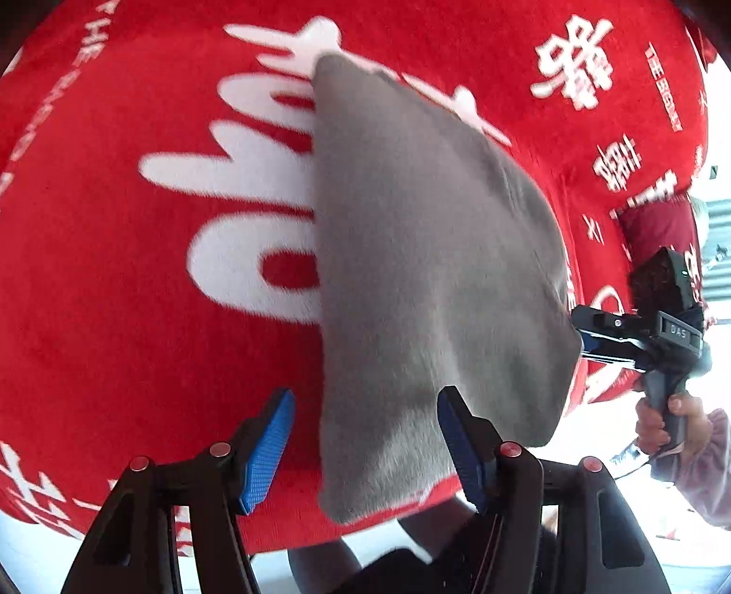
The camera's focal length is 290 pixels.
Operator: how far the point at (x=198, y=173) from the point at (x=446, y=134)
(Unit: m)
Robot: 0.192 m
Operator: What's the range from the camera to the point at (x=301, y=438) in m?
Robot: 0.175 m
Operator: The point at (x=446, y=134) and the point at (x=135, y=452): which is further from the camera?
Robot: The point at (x=446, y=134)
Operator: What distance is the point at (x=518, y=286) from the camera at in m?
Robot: 0.204 m
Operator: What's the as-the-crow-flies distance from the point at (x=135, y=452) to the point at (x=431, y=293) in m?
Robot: 0.210 m
